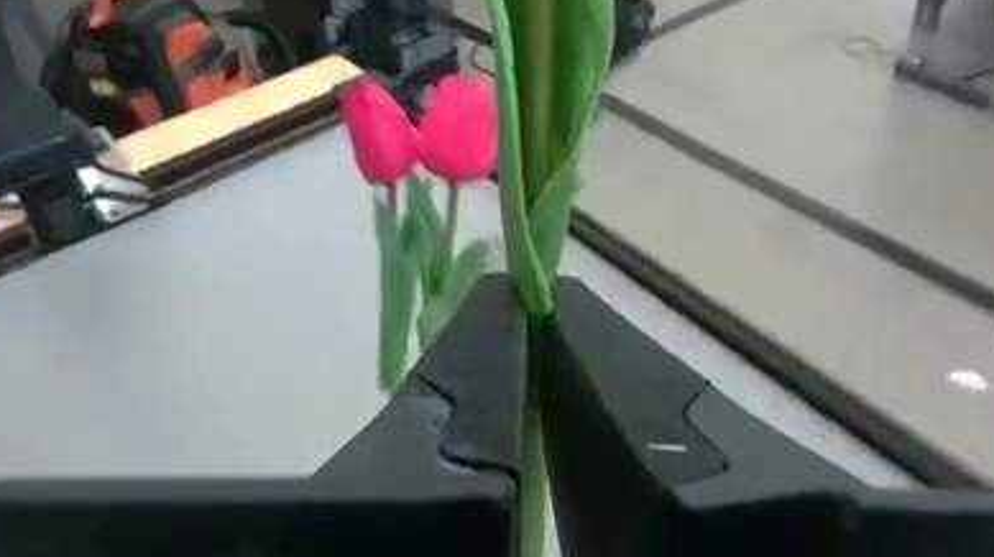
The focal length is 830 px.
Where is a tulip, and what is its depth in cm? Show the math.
Pixel: (382, 129)
Edges: (355, 84), (402, 178)
Size in pixels = √((402 - 355)² + (178 - 84)²) = 105 px
Physical size ≈ 4.8 cm
Distance = focal length × physical size / size in pixels = 830 × 4.8 / 105 = 37.9 cm
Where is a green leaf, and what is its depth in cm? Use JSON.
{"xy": [397, 277], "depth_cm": 37.8}
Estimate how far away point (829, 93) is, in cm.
249.3
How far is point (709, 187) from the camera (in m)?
2.16
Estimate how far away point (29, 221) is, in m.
0.79
